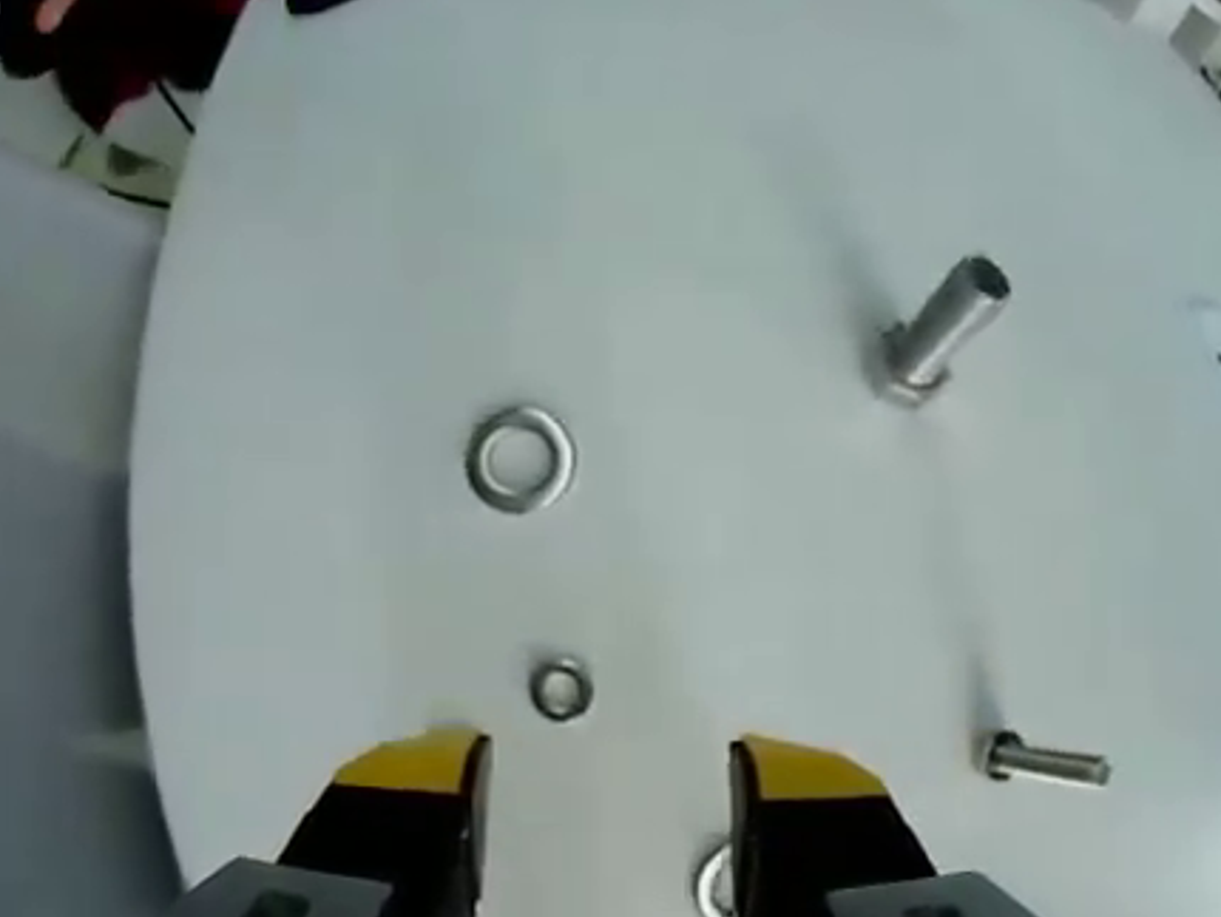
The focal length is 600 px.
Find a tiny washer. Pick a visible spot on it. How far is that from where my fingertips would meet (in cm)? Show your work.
Where the fingertips would meet: at (602, 756), depth ≈ 12.5 cm
Tiny washer: at (509, 498), depth ≈ 19.0 cm
Ahead = object depth - fingertip depth = 19.0 - 12.5 = 6.5 cm
Right of the fingertips ≈ -2.8 cm
Down from the fingertips ≈ -5.6 cm
Total distance = √(ahead² + right² + down²) = √(6.5² + (-2.8)² + (-5.6)²) = 9.0 cm
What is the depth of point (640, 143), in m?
0.235
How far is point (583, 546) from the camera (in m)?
0.186
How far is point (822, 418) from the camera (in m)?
0.196
